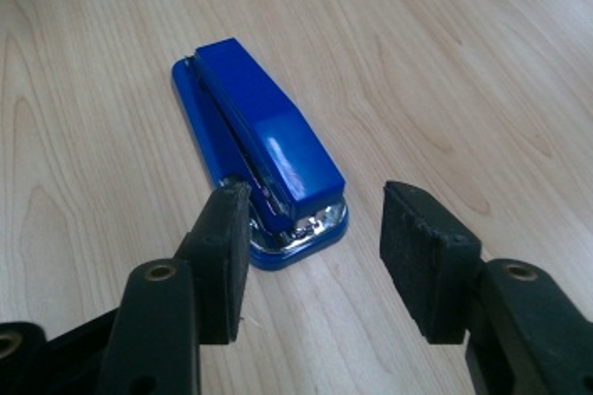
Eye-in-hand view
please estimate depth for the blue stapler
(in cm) 15.1 cm.
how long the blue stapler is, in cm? 11.6 cm.
